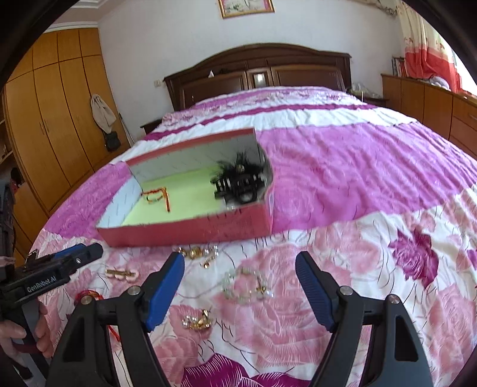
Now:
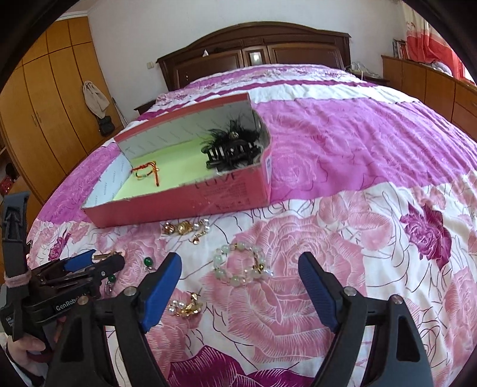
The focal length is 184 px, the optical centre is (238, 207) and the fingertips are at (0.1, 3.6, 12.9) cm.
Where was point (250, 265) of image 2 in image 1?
[254, 287]
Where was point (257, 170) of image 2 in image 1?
[262, 206]
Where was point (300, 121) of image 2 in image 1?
[301, 153]
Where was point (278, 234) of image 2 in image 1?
[279, 261]
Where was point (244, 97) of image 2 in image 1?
[250, 131]
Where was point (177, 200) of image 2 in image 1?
[189, 228]
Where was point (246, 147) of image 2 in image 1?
[251, 180]
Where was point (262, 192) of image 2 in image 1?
[265, 224]
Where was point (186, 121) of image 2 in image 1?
[196, 151]
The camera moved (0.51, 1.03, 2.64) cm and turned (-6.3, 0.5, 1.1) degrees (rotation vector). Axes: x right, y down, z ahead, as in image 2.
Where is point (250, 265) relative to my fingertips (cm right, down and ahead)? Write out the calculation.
In image 1: (254, 287)
Lens distortion: small
Corrected for the turn = (254, 287) rotated by (6.3, -0.5, -1.1) degrees = (253, 264)
Shift in x = 253 − 250 = 3 px, too small to triangulate
Depth by eye ≈ 14.2 cm
Right of the camera ≈ 0.9 cm
Down from the camera ≈ 4.7 cm
From the fingertips = (right, down, depth) − fingertips = (0.9, 4.7, 14.2) − (0.1, 3.6, 12.9) = (0.8, 1.1, 1.3) cm
Would the fingertips close on that exact spot? maybe
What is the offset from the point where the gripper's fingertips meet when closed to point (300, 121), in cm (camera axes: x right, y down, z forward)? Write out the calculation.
In image 1: (301, 153)
Lens distortion: too large to triangulate
Depth by eye ≈ 28.3 cm
Right of the camera ≈ 10.9 cm
Down from the camera ≈ -15.0 cm
From the fingertips = (right, down, depth) − fingertips = (10.9, -15.0, 28.3) − (0.1, 3.6, 12.9) = (10.8, -18.6, 15.4) cm
Would the fingertips close on that exact spot? no
